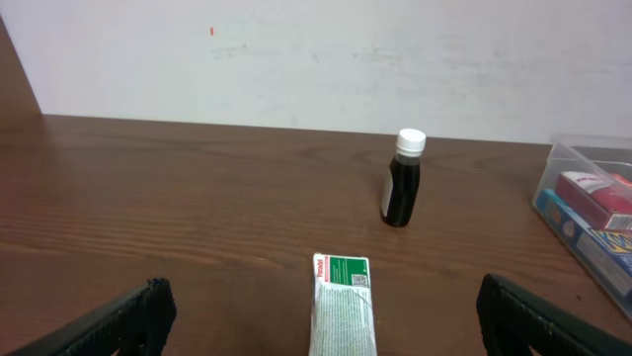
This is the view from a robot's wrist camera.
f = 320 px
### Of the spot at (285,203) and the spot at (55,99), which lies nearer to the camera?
the spot at (285,203)

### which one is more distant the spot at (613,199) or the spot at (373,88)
the spot at (373,88)

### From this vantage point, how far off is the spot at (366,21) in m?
0.521 m

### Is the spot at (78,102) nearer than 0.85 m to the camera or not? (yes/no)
yes

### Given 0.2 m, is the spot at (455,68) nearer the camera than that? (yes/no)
no

